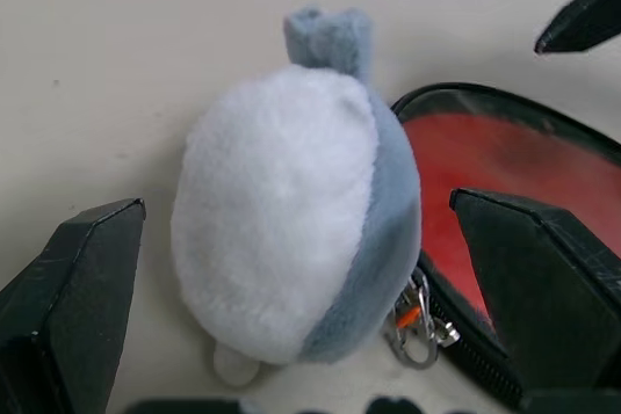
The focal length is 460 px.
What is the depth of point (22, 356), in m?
0.058
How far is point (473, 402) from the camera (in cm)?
14.5
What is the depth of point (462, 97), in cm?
24.4
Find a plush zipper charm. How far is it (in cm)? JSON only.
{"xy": [295, 225], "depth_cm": 9.8}
